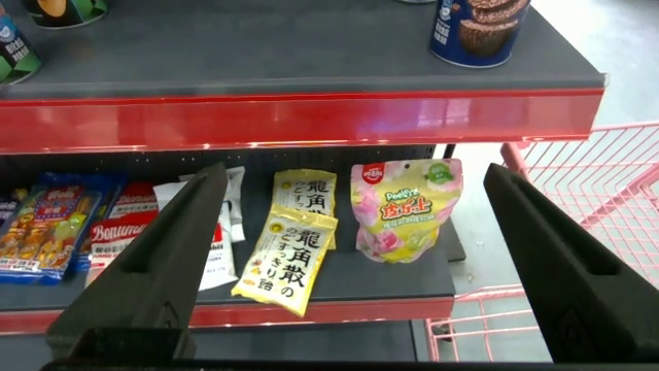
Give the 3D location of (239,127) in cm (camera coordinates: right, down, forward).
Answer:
(-6.4, -4.3, 24.5)

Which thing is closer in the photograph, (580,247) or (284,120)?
(580,247)

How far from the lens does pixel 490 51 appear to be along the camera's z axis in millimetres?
248

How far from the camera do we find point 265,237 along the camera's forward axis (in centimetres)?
62.6

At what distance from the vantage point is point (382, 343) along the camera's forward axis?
0.913m

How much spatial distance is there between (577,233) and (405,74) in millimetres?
184

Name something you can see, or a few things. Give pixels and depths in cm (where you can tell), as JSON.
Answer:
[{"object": "pink-green pouch", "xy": [406, 206], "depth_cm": 52.6}, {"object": "cart", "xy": [608, 176]}]

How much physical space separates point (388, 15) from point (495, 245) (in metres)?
1.125

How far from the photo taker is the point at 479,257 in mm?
1194

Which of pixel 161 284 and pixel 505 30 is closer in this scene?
pixel 161 284

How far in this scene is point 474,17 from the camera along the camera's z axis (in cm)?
23.2

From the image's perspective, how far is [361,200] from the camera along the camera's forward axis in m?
0.516

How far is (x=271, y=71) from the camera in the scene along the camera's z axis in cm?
25.2

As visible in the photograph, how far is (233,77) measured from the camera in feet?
0.809

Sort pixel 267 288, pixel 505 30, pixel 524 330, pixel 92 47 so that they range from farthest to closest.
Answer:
pixel 524 330 > pixel 267 288 > pixel 92 47 > pixel 505 30

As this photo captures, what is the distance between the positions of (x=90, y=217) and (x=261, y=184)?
0.327 metres

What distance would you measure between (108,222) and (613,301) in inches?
28.47

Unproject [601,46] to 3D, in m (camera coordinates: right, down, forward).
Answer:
(1.667, -0.851, 2.016)
